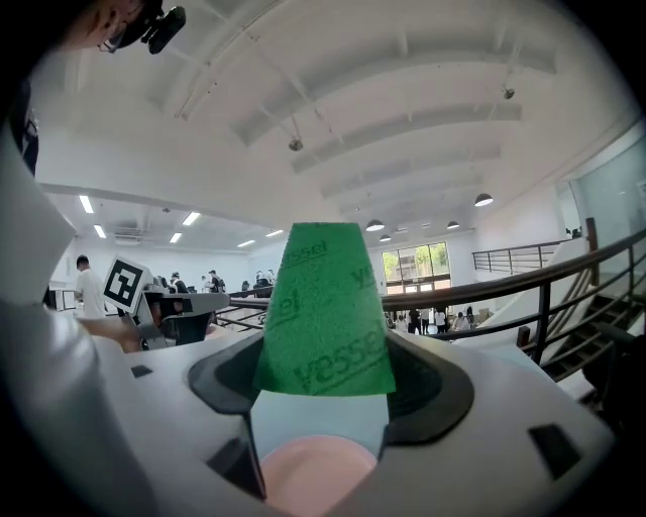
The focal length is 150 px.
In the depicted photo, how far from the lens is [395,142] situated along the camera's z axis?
2.809m

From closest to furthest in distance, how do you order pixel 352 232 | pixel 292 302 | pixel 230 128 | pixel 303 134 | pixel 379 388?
pixel 379 388 < pixel 292 302 < pixel 352 232 < pixel 230 128 < pixel 303 134

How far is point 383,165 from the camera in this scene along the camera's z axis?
3.522 m

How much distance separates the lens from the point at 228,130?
1898 mm

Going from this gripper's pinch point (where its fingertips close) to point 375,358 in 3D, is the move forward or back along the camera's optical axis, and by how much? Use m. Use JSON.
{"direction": "back", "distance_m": 0.025}

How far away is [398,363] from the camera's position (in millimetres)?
75

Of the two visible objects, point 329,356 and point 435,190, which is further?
point 435,190

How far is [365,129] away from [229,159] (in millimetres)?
2661

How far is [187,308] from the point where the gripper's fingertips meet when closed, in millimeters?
189

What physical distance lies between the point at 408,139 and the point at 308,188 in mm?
2838

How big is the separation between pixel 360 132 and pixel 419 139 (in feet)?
4.601

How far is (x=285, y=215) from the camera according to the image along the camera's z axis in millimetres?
3237

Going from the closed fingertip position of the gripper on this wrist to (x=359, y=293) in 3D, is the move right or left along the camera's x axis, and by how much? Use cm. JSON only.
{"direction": "right", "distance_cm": 3.2}

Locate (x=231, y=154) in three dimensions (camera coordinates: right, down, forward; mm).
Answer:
(-1544, -1710, 2027)

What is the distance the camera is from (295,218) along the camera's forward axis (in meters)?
3.479

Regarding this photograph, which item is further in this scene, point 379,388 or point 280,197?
point 280,197

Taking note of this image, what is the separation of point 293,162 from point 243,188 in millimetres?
1651

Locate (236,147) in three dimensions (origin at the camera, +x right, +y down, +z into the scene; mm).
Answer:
(-1519, -1901, 2090)

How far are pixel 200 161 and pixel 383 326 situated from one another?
2744mm

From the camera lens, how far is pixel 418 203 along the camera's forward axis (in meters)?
4.954

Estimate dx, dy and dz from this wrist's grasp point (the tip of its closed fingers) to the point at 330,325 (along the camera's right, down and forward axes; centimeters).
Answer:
(1.1, -0.8, -1.1)

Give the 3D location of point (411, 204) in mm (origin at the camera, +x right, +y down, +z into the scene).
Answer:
(3228, -1974, 5055)

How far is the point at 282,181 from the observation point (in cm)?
319.3

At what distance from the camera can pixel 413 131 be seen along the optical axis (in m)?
2.365

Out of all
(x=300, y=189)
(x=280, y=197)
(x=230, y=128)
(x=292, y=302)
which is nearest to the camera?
(x=292, y=302)

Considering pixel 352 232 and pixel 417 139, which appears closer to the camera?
pixel 352 232
